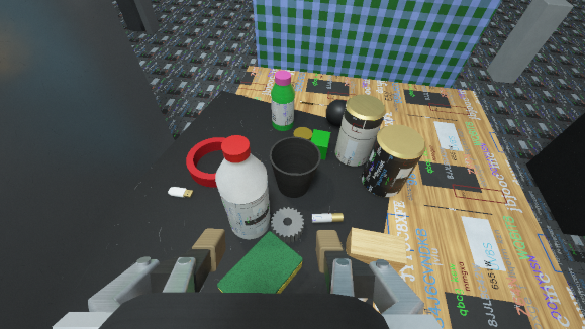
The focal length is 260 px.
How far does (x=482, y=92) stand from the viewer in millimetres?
1955

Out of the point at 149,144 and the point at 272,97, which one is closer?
the point at 272,97

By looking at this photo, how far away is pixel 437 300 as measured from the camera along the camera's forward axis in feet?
1.18

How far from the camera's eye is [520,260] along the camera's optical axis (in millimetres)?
398

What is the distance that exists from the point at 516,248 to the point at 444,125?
288 millimetres

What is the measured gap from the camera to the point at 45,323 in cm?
58.2

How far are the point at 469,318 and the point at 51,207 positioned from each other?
79.1 cm

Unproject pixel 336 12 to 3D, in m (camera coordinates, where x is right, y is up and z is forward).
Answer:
(0.118, 0.409, 0.717)

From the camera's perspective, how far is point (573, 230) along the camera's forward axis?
119.4cm

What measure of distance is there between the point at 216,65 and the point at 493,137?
1.95 m

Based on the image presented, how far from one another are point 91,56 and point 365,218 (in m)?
0.70

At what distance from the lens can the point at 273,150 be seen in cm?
42.0

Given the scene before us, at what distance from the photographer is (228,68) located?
2045 mm

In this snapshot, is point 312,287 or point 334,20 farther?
point 334,20

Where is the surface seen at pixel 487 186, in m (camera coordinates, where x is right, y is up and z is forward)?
(0.364, -0.041, 0.488)

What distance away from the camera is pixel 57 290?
23.62 inches

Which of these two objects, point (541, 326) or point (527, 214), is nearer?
point (541, 326)

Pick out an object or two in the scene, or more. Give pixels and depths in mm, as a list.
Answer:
- bottle [244, 189]: 307 mm
- cup [294, 161]: 469 mm
- gear [287, 219]: 409 mm
- USB stick [180, 192]: 445 mm
- can [392, 159]: 388 mm
- block [377, 247]: 358 mm
